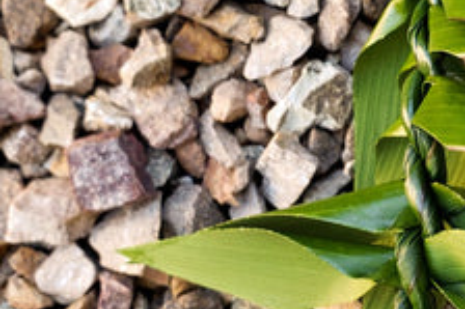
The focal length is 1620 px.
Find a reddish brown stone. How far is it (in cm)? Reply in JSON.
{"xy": [108, 171], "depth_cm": 59.3}
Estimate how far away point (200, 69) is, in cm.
61.4
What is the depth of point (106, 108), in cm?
61.0
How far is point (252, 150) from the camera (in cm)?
60.2
